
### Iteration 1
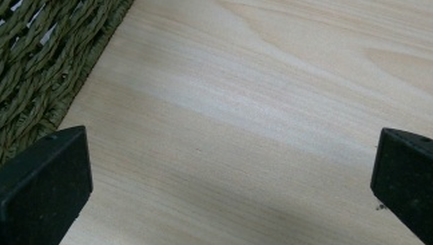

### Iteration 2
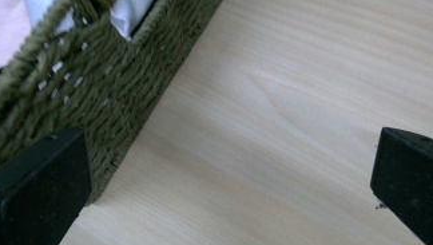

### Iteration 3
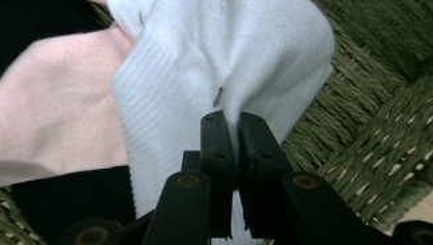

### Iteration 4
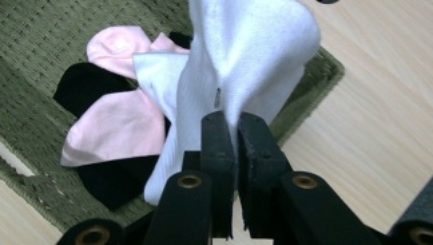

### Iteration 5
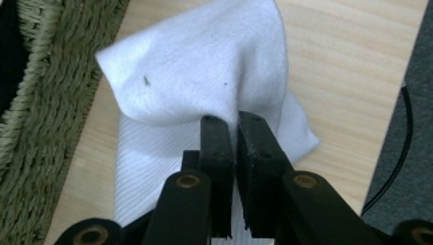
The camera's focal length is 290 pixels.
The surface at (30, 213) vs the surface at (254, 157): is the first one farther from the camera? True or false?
true

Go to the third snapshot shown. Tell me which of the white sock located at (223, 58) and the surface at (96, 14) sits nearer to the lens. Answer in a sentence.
Of the white sock located at (223, 58) and the surface at (96, 14), the one in front from the camera's view is the white sock located at (223, 58).

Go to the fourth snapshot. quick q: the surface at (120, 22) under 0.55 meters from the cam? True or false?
true

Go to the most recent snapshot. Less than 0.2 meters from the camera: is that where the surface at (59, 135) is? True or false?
true

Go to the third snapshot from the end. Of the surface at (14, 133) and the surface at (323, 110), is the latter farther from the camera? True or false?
true

